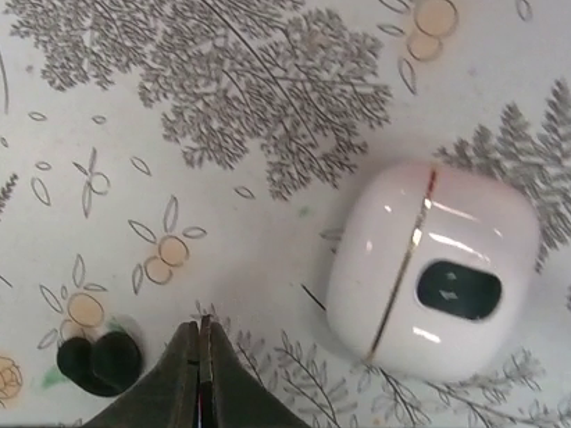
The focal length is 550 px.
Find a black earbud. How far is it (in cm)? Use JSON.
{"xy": [104, 368], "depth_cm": 17.4}
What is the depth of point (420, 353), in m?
0.132
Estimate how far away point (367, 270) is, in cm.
13.2
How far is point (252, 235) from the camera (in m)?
0.161
